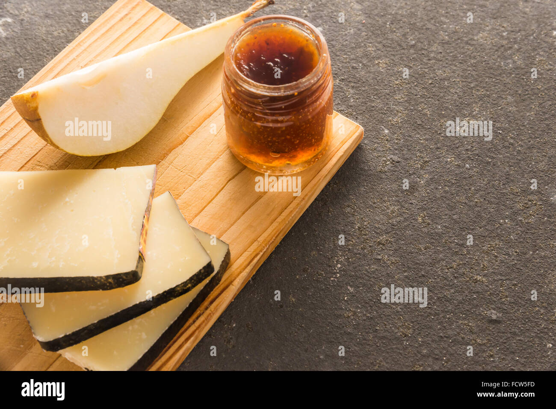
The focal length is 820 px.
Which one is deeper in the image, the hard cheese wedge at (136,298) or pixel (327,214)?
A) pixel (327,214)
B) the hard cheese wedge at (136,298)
A
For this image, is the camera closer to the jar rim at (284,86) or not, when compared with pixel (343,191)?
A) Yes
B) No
A
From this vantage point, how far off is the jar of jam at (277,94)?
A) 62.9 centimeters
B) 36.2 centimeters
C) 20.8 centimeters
B
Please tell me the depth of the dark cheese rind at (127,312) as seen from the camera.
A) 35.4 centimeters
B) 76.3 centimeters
A
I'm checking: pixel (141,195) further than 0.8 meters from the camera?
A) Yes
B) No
B
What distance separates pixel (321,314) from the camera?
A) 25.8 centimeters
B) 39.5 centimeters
B
